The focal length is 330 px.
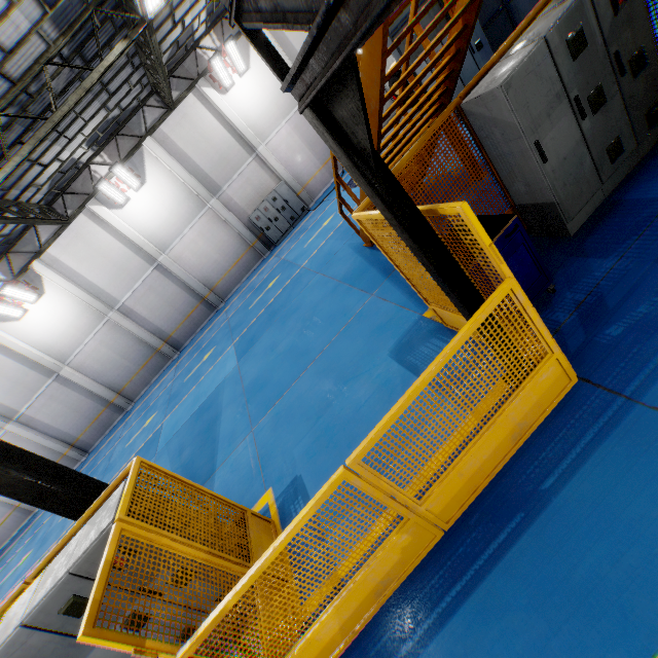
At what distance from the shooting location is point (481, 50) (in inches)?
398

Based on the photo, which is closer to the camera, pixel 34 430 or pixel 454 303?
pixel 454 303

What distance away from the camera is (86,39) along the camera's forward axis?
9.77 metres

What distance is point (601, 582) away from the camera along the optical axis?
2.31 metres

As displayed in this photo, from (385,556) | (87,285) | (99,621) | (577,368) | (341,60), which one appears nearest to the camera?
(341,60)

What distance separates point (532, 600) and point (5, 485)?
6.19m

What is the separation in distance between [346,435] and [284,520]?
1.53m

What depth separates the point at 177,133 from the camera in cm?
1658

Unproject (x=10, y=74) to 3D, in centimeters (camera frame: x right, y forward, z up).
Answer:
(-824, 852, 659)

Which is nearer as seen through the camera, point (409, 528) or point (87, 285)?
point (409, 528)

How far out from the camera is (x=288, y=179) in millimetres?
18688

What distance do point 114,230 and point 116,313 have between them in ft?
14.0

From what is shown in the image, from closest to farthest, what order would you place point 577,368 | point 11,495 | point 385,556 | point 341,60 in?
point 341,60
point 385,556
point 577,368
point 11,495

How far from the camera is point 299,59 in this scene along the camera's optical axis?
1.80 metres

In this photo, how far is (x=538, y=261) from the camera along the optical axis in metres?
3.83

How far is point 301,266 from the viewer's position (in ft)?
42.0

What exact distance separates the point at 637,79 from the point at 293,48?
18469 millimetres

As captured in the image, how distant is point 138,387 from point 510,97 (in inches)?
841

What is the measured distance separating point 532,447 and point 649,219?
304cm

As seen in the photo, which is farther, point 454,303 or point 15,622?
point 15,622

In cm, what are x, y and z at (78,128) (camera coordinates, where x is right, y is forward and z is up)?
(-992, 1303, 796)

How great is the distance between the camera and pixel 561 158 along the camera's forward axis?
3984mm

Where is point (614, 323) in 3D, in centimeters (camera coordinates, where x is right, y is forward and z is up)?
(290, 334, 6)
